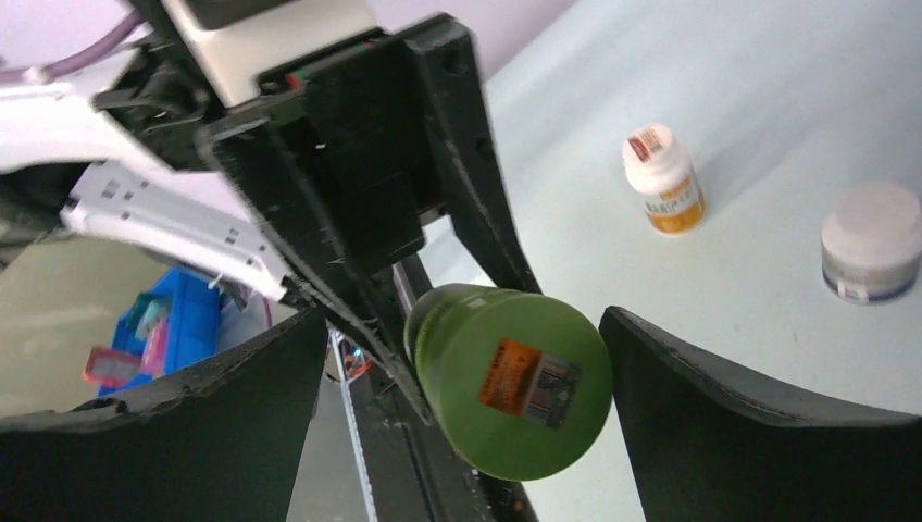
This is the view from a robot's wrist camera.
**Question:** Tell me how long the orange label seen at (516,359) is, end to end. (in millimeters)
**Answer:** 18 mm

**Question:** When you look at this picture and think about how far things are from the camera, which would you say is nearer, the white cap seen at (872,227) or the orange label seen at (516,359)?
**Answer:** the orange label

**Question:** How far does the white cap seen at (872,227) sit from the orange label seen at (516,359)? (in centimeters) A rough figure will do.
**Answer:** 27 cm

